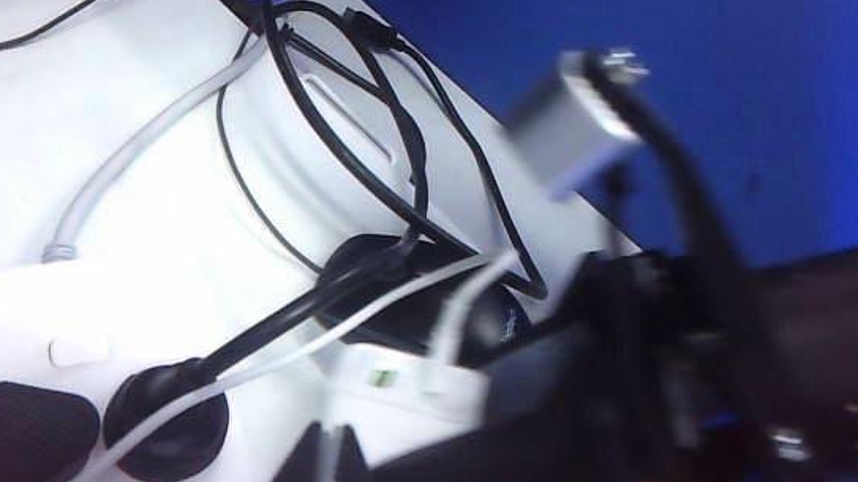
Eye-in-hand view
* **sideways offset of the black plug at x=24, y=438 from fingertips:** Left by 0.093 m.
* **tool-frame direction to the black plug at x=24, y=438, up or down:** Down.
